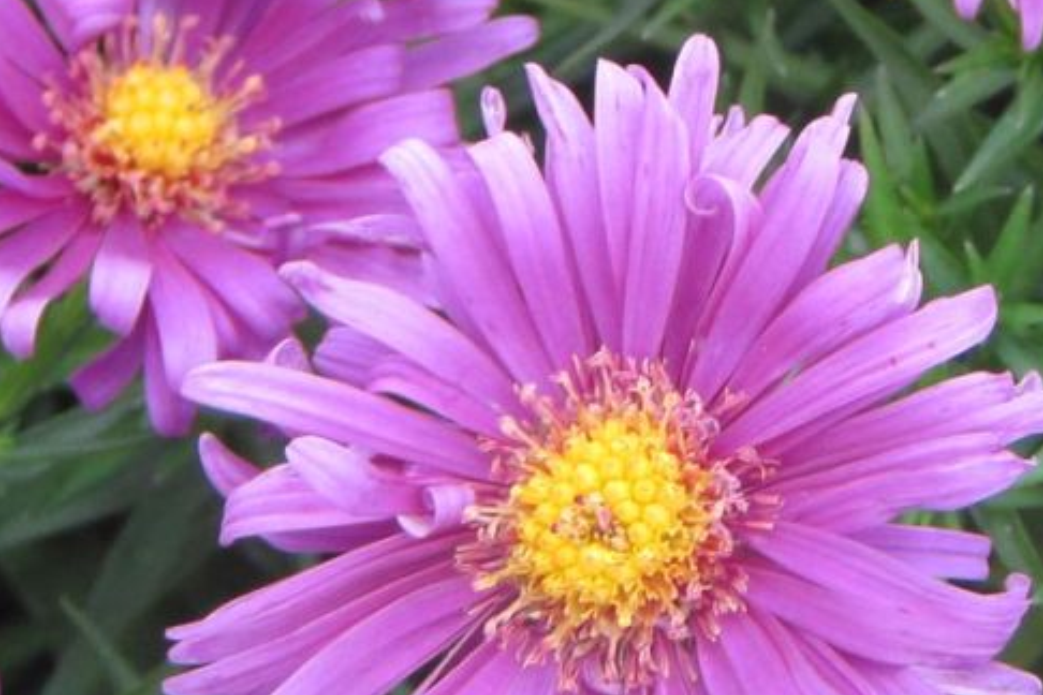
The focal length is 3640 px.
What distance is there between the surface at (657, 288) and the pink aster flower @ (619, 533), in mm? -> About 10 mm.
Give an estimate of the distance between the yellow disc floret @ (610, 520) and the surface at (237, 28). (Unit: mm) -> About 37 mm.
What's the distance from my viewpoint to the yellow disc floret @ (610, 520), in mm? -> About 152 mm.
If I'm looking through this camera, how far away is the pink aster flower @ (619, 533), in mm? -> About 152 mm.
